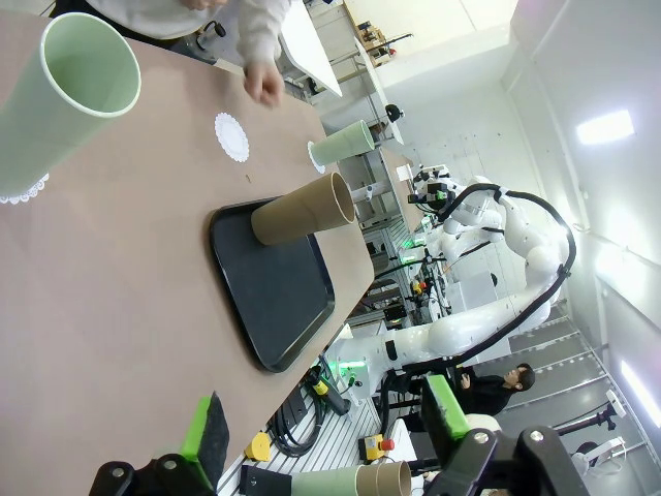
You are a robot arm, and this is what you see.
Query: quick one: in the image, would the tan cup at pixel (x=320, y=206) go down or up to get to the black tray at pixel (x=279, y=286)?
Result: down
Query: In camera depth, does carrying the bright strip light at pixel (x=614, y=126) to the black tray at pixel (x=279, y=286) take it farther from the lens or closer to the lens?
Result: closer
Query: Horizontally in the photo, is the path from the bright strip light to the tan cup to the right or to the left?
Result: left
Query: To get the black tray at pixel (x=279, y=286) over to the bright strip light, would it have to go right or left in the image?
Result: right
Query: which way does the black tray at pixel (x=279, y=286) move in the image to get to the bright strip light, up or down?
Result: up
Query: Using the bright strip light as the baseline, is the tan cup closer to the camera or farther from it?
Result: closer
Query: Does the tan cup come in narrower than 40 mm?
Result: no
